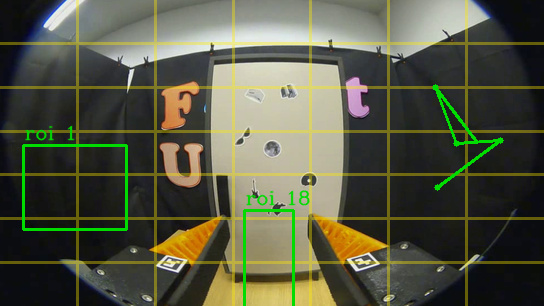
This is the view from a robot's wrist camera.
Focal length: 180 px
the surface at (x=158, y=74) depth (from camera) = 97.9 cm
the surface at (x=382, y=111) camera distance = 104.5 cm
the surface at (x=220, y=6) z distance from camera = 104.1 cm
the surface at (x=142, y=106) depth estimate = 96.8 cm
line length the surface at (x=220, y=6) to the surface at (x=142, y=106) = 118.5 cm
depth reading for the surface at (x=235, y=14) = 105.5 cm
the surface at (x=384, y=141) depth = 105.3 cm
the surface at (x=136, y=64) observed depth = 99.6 cm
